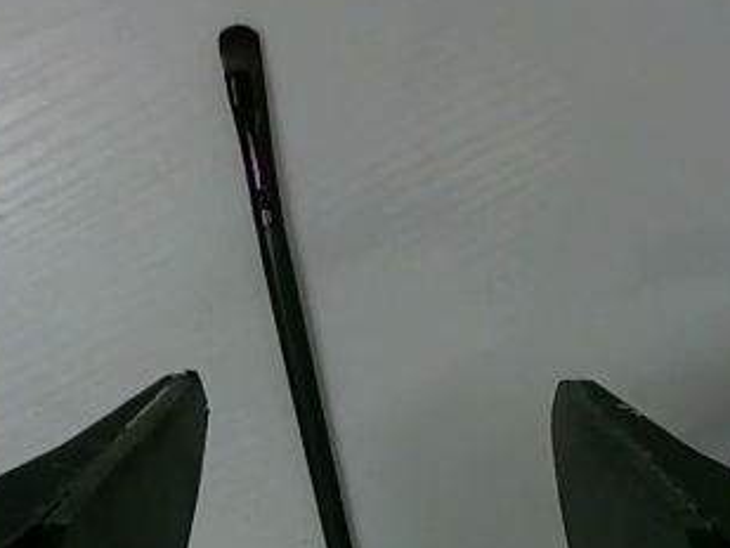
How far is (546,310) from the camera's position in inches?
9.37

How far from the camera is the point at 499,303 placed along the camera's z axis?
9.36 inches

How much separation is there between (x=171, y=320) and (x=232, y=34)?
73 mm

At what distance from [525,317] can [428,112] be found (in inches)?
2.28

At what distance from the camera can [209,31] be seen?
235 millimetres

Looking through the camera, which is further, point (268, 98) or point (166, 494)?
point (268, 98)

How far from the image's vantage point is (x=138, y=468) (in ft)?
0.375

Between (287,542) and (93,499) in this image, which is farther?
(287,542)

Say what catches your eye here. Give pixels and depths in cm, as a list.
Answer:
- thin black brush [294,369]: 23.2 cm

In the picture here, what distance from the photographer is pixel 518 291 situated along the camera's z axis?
23.8 cm

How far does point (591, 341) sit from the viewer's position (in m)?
0.238

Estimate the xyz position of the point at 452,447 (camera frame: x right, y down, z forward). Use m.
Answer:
(0.022, 0.044, 0.237)

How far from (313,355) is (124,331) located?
4.8 cm

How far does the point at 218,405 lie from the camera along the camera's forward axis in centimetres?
23.5

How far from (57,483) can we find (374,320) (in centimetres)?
14.2

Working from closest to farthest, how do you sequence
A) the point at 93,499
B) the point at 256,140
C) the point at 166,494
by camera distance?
1. the point at 93,499
2. the point at 166,494
3. the point at 256,140

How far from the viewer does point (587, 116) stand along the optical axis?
9.40 inches

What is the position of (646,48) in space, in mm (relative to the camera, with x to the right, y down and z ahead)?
(73, -58, 239)
